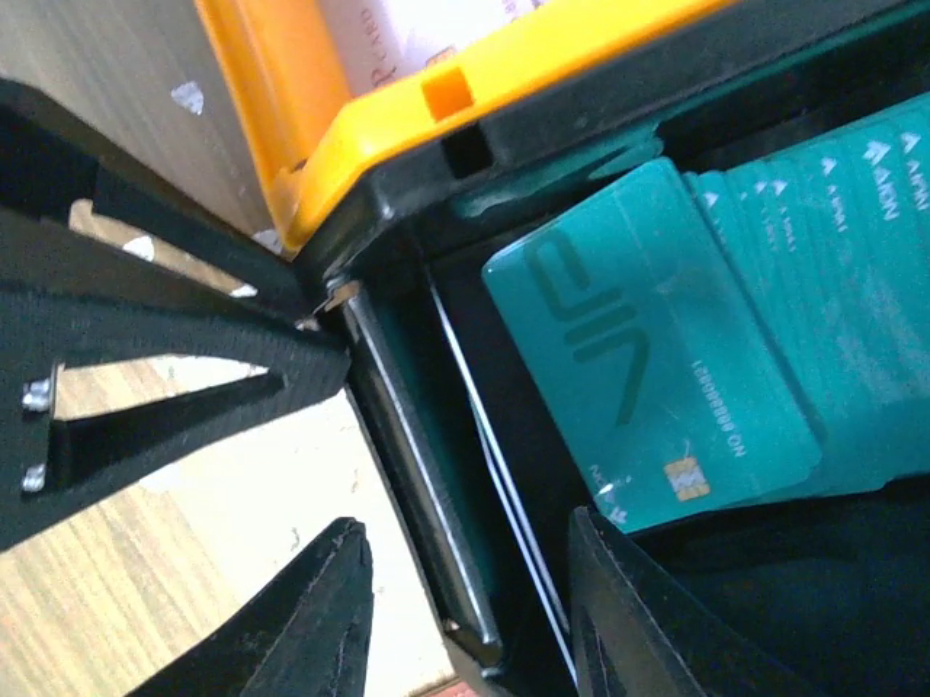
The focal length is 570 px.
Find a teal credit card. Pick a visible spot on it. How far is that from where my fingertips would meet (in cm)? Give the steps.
Where the fingertips would meet: at (470, 546), depth: about 9.6 cm
Teal credit card: at (621, 304), depth: about 14.6 cm
Ahead = object depth - fingertip depth = 14.6 - 9.6 = 5.0 cm
Right of the fingertips: about 3.9 cm
Down from the fingertips: about -4.5 cm
Distance = sqrt(ahead^2 + right^2 + down^2) = sqrt(5.0^2 + 3.9^2 + (-4.5)^2) = 7.8 cm
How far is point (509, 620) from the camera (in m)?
0.140
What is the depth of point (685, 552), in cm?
16.0
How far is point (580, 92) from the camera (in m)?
0.083
